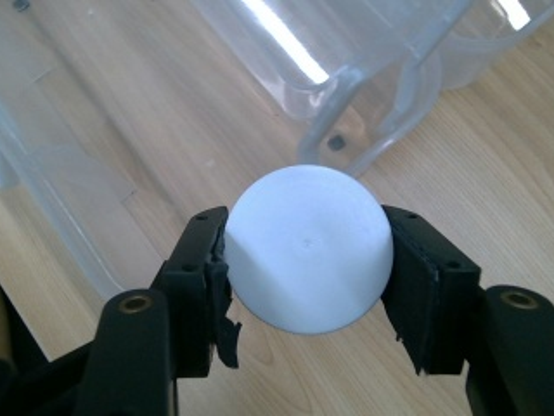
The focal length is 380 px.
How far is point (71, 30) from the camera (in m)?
0.298
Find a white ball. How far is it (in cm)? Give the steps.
Position in the image: (309, 231)
Opposite edges: (309, 165), (309, 333)
Apparent span = 333 − 165 = 168 px
Real span ≈ 3.6 cm
Distance from the camera = focal length × real span ÷ apparent span = 380 × 3.6 ÷ 168 = 8.1 cm
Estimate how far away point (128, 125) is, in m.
0.281
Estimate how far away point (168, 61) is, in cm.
28.9
